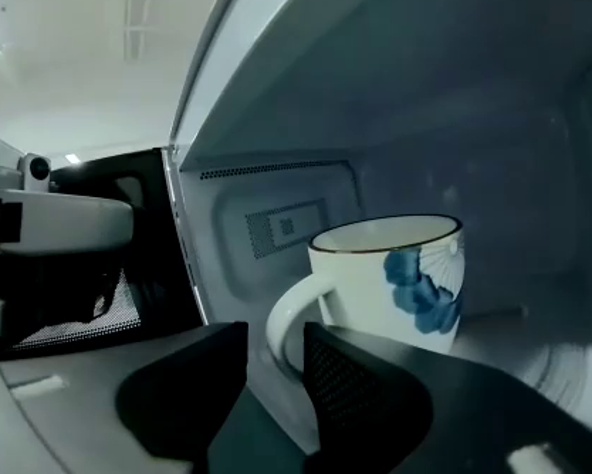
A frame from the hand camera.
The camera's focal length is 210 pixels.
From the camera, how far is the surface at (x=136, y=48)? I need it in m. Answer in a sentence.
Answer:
The surface at (x=136, y=48) has a depth from the camera of 1.88 meters.
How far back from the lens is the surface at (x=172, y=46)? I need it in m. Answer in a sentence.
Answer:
The camera is separated from the surface at (x=172, y=46) by 2.15 meters.
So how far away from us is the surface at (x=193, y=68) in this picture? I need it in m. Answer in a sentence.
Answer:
Seen from the camera, the surface at (x=193, y=68) lies at a depth of 0.09 meters.
